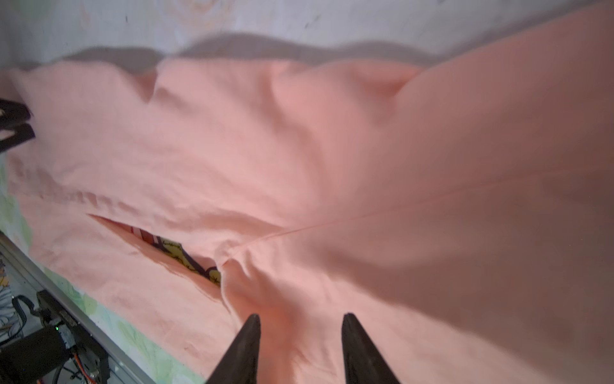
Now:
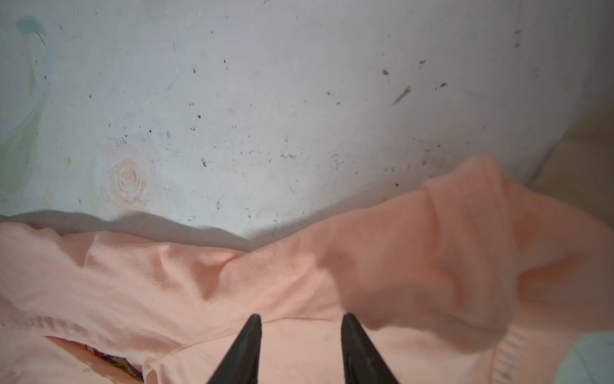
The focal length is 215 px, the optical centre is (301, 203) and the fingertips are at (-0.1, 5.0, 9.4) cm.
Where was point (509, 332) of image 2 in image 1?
out of view
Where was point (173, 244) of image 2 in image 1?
[292, 60]
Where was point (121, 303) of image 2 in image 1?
[191, 171]
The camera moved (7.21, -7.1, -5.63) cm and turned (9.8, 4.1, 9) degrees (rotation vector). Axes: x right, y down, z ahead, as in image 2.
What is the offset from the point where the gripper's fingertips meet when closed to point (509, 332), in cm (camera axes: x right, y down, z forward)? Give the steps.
In image 1: out of view, so can't triangulate
Depth by eye ≈ 9.8 cm
Right of the camera ≈ 9.6 cm
Down from the camera ≈ 5.5 cm
From the fingertips = (right, down, depth) - fingertips = (9.6, 5.5, 9.8) - (-0.1, 5.0, 9.4) = (9.7, 0.5, 0.4) cm
Would the fingertips close on that exact spot? no
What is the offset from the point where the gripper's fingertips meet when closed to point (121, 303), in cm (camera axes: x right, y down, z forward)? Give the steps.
In image 1: (191, 171)
Lens distortion: small, but non-square pixels can throw off triangulation
Depth by eye ≈ 19.5 cm
Right of the camera ≈ -16.3 cm
Down from the camera ≈ 8.4 cm
From the fingertips = (right, down, depth) - fingertips = (-16.3, 8.4, 19.5) - (-0.1, 5.0, 9.4) = (-16.2, 3.4, 10.1) cm
Would the fingertips close on that exact spot? no
